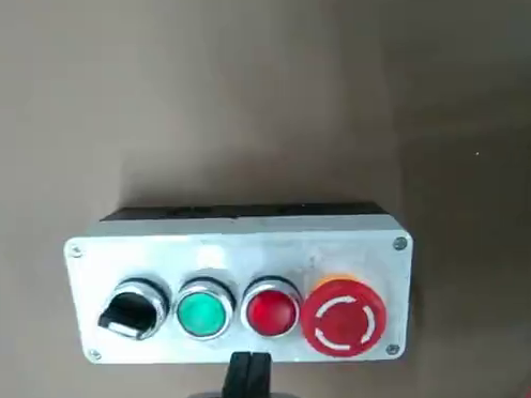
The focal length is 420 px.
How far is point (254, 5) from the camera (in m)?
0.228
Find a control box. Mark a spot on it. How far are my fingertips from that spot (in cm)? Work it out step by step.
Where the fingertips would meet: pixel (252, 374), depth ≈ 15.6 cm
Control box: pixel (231, 288), depth ≈ 20.5 cm
Ahead = object depth - fingertip depth = 20.5 - 15.6 = 4.9 cm
Right of the fingertips ≈ -1.3 cm
Down from the fingertips ≈ -2.7 cm
Straight-line distance = sqrt(ahead^2 + right^2 + down^2) = sqrt(4.9^2 + (-1.3)^2 + (-2.7)^2) = 5.7 cm
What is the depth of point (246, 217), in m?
0.241
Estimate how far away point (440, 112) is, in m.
0.243
